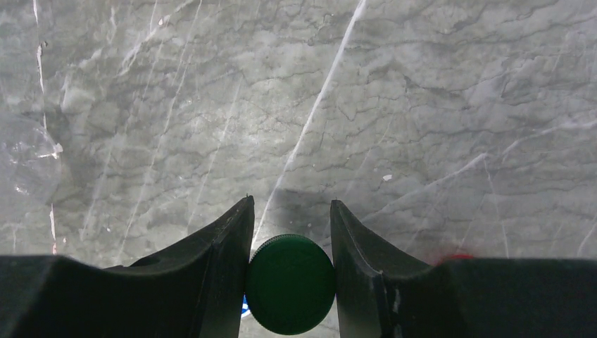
The gap from the gripper tips to the green cap is around 3.9 centimetres.
